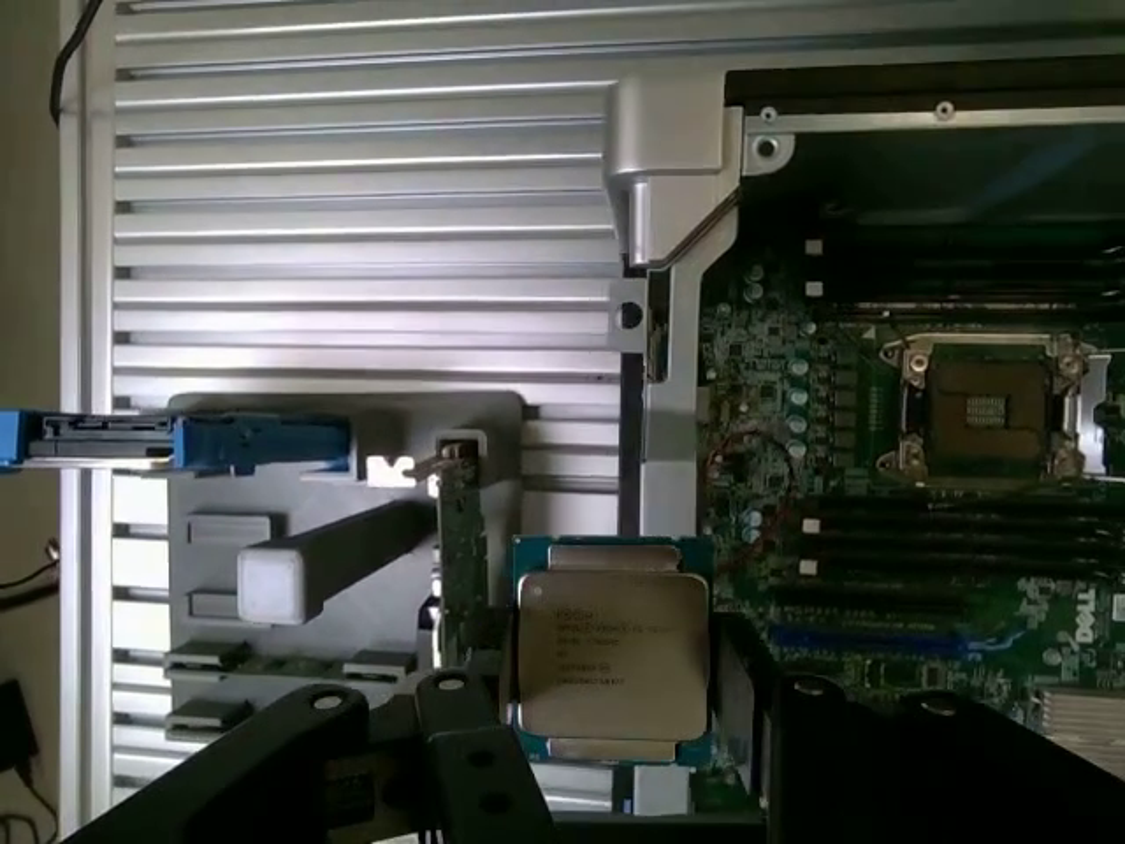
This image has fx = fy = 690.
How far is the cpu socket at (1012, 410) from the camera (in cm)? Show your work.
True size ~ 8.0 cm
Edge pixels: (900, 407), (1076, 412)
Apparent size = sqrt((1076 - 900)**2 + (412 - 407)**2) = 176 px
Depth = focal length * true size / apparent size = 690 * 8.0 / 176 = 31.4 cm
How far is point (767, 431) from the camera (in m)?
0.35
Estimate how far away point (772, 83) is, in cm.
20.6
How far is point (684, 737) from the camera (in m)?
0.14
